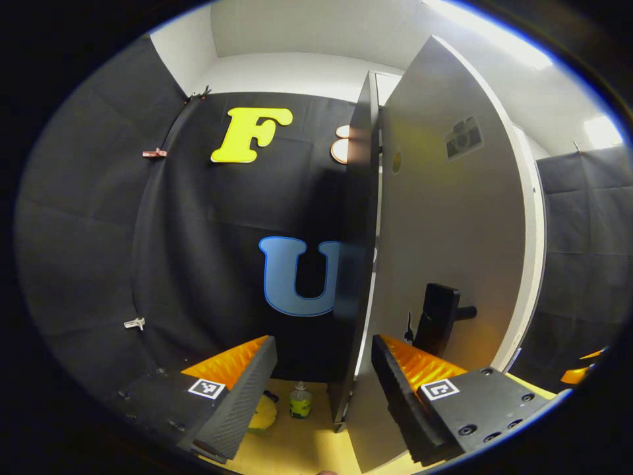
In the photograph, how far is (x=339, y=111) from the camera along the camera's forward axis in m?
0.752

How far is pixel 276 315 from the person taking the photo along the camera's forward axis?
2.199 feet

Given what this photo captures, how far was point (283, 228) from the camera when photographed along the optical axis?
69.3 centimetres

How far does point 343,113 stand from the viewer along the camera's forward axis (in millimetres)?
753

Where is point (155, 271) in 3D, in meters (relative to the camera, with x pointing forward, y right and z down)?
(0.590, -0.588, 0.137)

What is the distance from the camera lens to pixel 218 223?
0.663 m

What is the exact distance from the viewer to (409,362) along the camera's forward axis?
9.4 cm

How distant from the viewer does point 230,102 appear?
691mm

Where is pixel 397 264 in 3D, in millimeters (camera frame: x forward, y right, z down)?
(278, 114, 43)

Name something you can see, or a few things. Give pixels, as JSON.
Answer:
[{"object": "light wooden floor", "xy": [300, 448]}, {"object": "small green bottle", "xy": [300, 401]}]

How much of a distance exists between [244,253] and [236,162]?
37.1 centimetres

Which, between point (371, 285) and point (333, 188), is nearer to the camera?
point (371, 285)

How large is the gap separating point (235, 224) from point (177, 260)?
0.270 m

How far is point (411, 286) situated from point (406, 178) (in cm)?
16.7

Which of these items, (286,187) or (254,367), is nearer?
(254,367)

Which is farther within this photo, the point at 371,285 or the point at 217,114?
the point at 217,114

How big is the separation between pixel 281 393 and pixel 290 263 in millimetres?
545

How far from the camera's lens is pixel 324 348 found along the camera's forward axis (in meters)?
0.687
